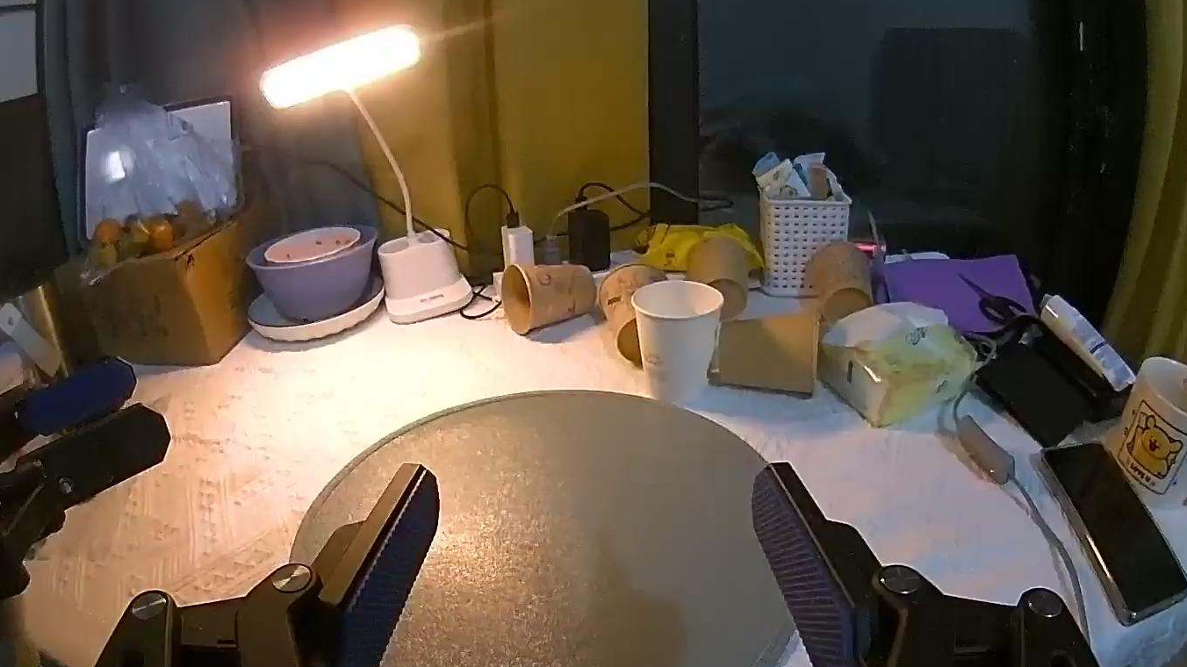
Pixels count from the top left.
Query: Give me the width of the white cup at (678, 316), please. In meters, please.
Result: About 0.060 m
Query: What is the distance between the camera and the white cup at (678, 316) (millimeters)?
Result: About 386 mm
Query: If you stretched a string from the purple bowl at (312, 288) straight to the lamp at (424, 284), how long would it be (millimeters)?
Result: About 137 mm
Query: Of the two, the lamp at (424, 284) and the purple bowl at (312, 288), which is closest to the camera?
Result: The purple bowl
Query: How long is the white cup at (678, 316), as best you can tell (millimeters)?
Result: About 98 mm
